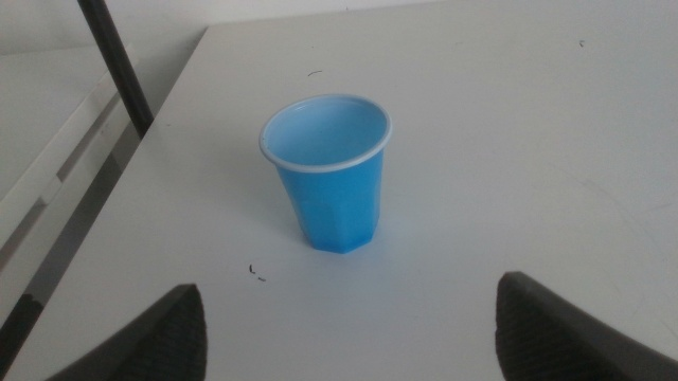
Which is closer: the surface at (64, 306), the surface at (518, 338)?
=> The surface at (518, 338).
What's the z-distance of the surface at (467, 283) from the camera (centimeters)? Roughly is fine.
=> 27 cm.
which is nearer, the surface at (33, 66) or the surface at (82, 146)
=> The surface at (82, 146).
